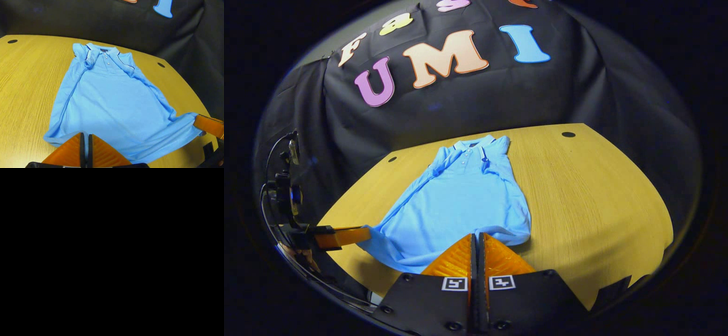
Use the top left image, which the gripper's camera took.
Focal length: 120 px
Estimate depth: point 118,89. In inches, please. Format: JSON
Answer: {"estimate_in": 12.4}
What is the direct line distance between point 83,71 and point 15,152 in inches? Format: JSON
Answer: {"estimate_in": 11.3}
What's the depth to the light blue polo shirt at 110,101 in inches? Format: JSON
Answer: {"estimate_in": 10.6}
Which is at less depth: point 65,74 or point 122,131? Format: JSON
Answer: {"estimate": "point 122,131"}
